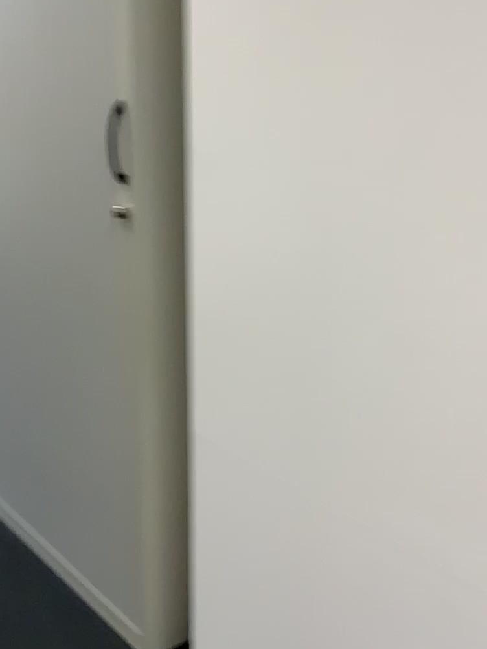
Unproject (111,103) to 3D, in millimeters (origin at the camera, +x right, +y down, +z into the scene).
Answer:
(-236, -397, 1823)

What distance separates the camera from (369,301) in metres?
1.48

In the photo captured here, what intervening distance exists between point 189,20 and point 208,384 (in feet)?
2.04

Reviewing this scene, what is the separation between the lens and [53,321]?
215cm

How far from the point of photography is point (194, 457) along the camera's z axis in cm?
189

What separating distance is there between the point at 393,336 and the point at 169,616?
944 millimetres

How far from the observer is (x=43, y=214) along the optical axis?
207cm

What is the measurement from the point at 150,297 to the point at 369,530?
0.60 meters

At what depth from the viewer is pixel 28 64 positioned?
198 cm

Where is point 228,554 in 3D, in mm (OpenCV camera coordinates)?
(-28, 409, 1887)

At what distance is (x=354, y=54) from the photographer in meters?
1.39

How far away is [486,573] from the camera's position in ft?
4.77

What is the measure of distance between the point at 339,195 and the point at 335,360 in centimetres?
26

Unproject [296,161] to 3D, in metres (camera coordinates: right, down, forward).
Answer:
(0.08, -0.24, 1.52)

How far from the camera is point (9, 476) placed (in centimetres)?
253

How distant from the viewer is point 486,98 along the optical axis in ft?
4.13
